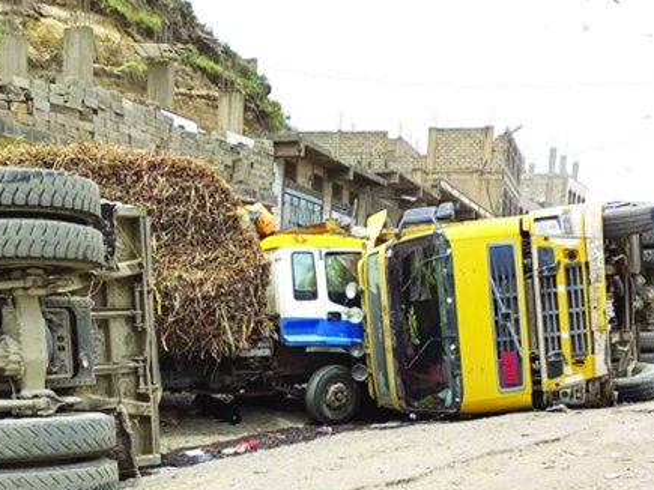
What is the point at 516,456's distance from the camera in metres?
5.88

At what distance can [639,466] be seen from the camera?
17.4 feet

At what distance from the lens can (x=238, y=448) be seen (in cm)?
809

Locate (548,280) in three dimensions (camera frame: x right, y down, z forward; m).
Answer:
(2.17, 0.35, 8.31)

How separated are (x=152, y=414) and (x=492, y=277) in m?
3.56

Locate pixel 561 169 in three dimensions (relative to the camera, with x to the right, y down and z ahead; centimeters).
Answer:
(2108, -682, 7620)

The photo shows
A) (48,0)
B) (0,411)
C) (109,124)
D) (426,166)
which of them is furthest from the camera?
(426,166)

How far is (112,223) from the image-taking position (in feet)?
21.1

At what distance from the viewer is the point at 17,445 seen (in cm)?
518

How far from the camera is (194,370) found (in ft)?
31.8

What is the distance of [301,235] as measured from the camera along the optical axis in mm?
10177

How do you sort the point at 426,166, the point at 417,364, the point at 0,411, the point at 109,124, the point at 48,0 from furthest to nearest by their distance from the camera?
the point at 426,166
the point at 48,0
the point at 109,124
the point at 417,364
the point at 0,411

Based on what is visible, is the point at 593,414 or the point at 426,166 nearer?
the point at 593,414

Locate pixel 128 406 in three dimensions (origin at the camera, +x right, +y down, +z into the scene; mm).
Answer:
(-1543, 1258, 6648)

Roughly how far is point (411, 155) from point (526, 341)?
35172mm

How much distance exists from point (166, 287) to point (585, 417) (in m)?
4.34

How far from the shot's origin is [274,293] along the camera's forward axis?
389 inches

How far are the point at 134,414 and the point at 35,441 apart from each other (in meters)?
1.51

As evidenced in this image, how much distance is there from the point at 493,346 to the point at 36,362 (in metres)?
4.45

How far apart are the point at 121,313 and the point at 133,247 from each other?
60cm

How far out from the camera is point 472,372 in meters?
8.34

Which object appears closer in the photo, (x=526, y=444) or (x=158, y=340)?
(x=526, y=444)

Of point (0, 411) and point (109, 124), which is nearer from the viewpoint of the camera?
point (0, 411)
